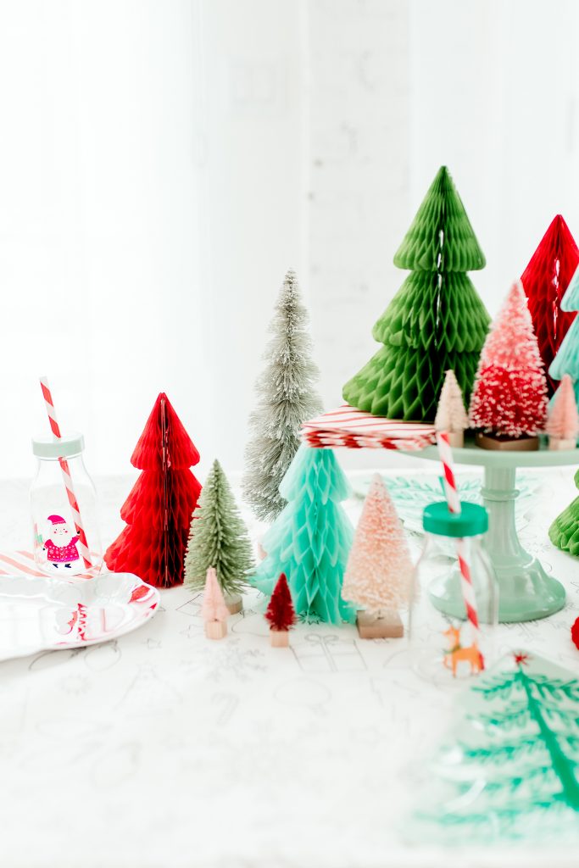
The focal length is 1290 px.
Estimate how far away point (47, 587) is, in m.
1.18
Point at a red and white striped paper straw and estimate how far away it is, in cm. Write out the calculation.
Pixel: (459, 541)
Endpoints: (442, 431), (483, 665)
Span in pixels = √((483 - 442)² + (665 - 431)²) = 238 px
Real span ≈ 18.7 cm
Distance = focal length × real span / span in pixels = 1290 × 18.7 / 238 = 101.4 cm
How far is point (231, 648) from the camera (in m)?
1.08
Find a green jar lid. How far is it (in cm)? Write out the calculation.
Pixel: (455, 520)
Endpoints: (422, 519), (487, 520)
Span in pixels = √((487 - 422)² + (520 - 519)²) = 65 px
Real span ≈ 5.1 cm
Distance = focal length × real span / span in pixels = 1290 × 5.1 / 65 = 101.2 cm
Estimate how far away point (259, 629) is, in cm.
111.7
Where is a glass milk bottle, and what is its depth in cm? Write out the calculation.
Pixel: (453, 598)
Endpoints: (448, 682), (463, 503)
Span in pixels = √((463 - 448)² + (682 - 503)²) = 180 px
Real span ≈ 14.5 cm
Distance = focal length × real span / span in pixels = 1290 × 14.5 / 180 = 103.9 cm
